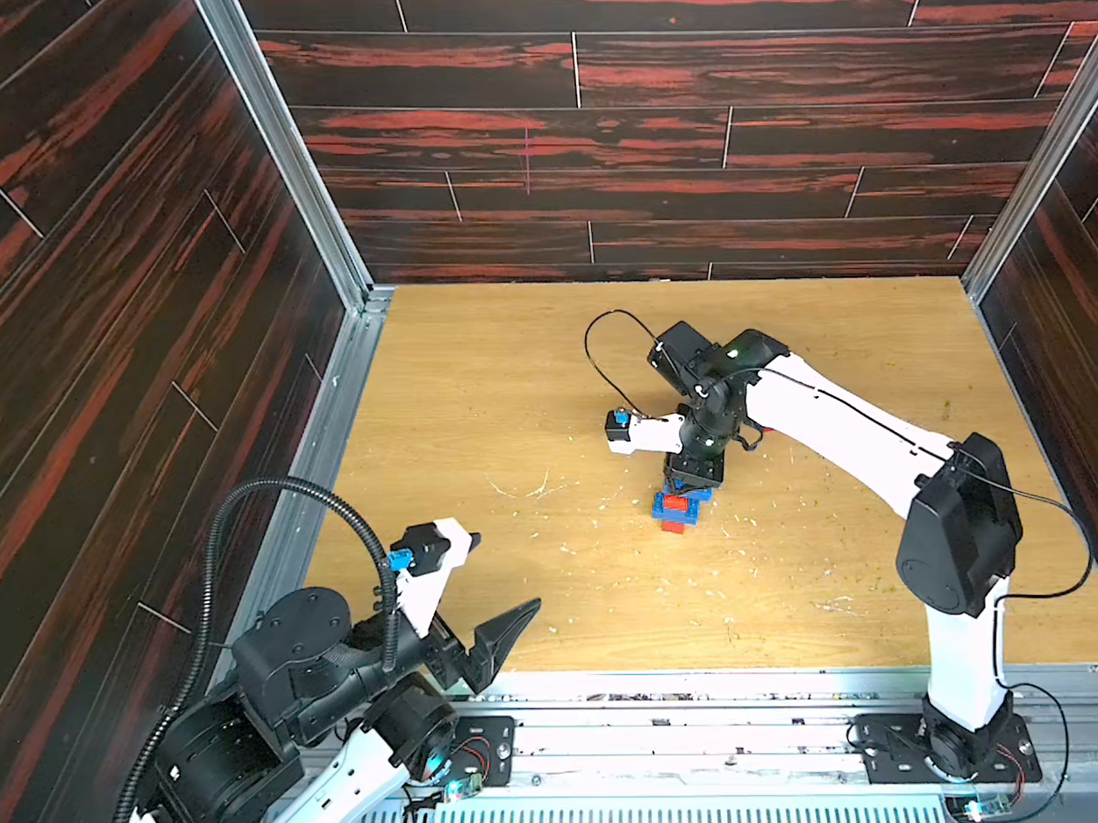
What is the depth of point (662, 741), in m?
0.77
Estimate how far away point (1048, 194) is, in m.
1.05
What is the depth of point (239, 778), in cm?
42.9
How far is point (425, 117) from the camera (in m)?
0.96
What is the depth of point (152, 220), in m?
0.74
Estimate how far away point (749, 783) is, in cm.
73.4
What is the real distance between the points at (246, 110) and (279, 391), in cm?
41.6
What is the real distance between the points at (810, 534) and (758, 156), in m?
0.58
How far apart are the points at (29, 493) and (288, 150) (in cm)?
59.2
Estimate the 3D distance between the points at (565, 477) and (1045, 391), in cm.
79.1
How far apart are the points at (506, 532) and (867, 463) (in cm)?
57.2
